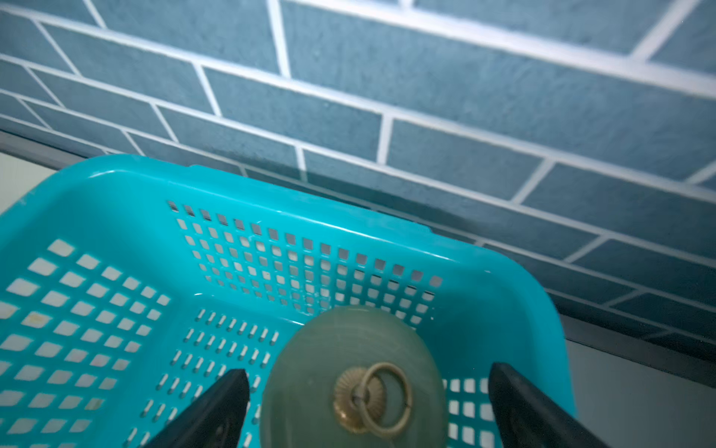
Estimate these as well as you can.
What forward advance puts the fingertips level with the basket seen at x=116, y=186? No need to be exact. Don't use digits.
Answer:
Seven centimetres.
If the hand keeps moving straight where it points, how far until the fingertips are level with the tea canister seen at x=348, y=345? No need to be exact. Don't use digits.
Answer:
Two centimetres.
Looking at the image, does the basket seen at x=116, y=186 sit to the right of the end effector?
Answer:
No.
